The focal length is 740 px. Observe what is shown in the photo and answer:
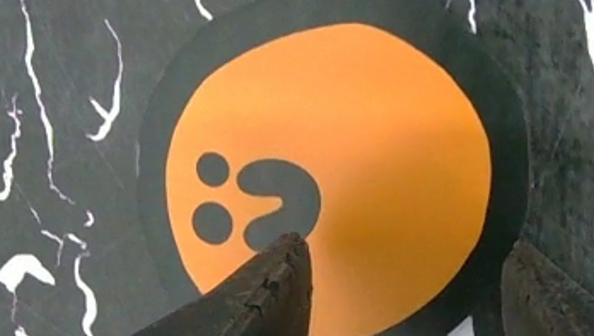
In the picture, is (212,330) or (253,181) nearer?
(212,330)

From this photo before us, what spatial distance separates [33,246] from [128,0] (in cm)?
6.6

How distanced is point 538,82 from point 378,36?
3.3 centimetres

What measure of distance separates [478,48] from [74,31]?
9.0 cm

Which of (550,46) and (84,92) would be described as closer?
(550,46)

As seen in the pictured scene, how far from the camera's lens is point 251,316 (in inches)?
4.07

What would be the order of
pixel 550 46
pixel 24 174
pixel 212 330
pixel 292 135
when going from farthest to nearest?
pixel 24 174 > pixel 292 135 > pixel 550 46 > pixel 212 330

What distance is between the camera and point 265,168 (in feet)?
0.534

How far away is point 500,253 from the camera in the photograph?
0.483 feet

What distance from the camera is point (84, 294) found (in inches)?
7.38

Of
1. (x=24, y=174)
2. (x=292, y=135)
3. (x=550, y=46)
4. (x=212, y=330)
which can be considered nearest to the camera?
(x=212, y=330)

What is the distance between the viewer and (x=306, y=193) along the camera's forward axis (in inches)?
6.31

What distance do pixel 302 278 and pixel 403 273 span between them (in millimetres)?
26

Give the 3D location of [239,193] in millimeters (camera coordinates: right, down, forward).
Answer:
(-12, 6, 166)

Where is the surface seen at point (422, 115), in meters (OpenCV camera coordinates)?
(0.026, -0.011, 0.147)

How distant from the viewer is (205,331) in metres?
0.098

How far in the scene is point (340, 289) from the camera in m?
0.162

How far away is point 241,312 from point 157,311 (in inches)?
3.21

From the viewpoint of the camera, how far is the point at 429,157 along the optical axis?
148mm

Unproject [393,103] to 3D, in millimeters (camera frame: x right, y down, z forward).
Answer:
(20, -13, 149)

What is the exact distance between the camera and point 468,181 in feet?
0.481

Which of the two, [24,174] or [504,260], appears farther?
[24,174]

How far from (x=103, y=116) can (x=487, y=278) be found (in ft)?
0.304
